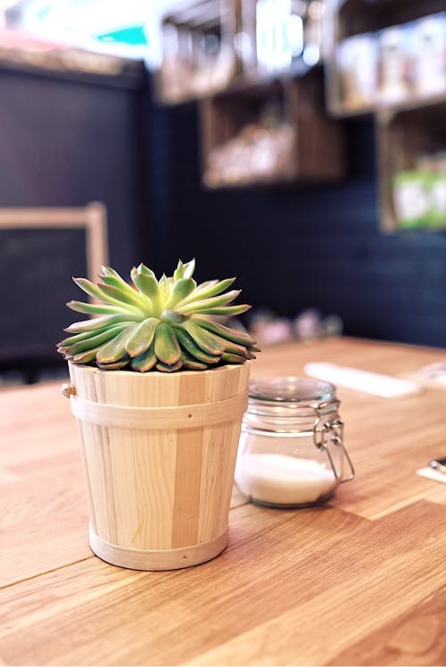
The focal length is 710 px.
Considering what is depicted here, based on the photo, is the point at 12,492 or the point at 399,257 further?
the point at 399,257

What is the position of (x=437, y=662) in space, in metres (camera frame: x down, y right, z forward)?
(0.27, 0.17, 0.58)

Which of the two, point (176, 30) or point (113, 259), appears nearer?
point (176, 30)

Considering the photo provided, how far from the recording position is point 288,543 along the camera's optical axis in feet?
2.62

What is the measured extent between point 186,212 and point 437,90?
1.78 metres

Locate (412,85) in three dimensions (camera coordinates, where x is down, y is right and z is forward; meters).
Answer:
(-0.86, 0.66, 2.47)

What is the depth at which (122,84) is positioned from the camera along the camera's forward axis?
3961 millimetres

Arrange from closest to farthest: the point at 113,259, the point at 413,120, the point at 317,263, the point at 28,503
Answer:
the point at 28,503, the point at 413,120, the point at 317,263, the point at 113,259

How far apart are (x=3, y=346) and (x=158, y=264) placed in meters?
1.36

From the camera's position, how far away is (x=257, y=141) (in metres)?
3.06

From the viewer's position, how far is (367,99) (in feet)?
8.42

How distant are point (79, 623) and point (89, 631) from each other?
0.02 m

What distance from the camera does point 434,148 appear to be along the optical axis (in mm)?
2695

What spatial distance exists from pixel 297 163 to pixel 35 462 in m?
2.02

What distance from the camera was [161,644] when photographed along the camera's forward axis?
60cm

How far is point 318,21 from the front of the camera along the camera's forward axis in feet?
9.25

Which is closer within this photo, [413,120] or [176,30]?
[413,120]

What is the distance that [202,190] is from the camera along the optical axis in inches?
148

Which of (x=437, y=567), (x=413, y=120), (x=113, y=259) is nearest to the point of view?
(x=437, y=567)

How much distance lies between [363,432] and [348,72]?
1.80 m

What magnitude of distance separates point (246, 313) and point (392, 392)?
2.21 m

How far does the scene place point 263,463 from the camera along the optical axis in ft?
2.94

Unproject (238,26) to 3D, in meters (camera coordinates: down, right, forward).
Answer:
(-1.30, 0.07, 3.01)
